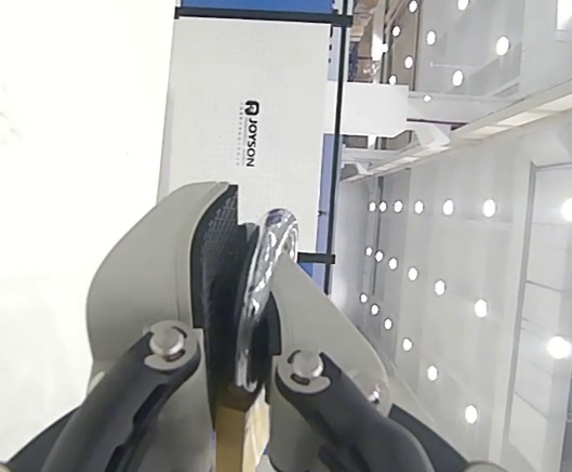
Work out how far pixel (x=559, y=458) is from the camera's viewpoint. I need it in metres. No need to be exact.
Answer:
8.33 m
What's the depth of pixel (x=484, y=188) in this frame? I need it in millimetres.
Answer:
9708 mm
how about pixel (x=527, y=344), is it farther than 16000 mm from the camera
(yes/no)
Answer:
no
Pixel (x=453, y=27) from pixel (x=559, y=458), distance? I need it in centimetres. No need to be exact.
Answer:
746 cm
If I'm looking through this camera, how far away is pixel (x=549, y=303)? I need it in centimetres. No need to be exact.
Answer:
860 cm
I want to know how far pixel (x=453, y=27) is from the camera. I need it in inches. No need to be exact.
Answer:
371 in
